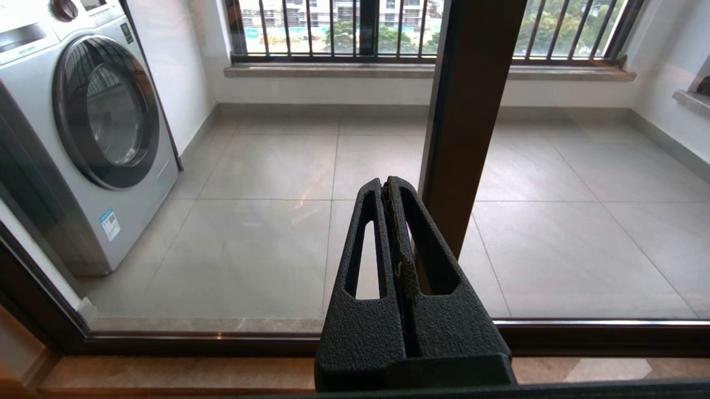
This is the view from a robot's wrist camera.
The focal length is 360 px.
From the viewpoint of this photo, the frame post at 471,111 is 54.0cm away.
From the camera's viewpoint, the closer of point 444,56 and point 122,374 is point 444,56.
Measured point to point, point 229,332 and the frame post at 471,111 are 91.3cm apart.
The actual distance between point 444,56 and point 122,374 is close to 112.0cm.
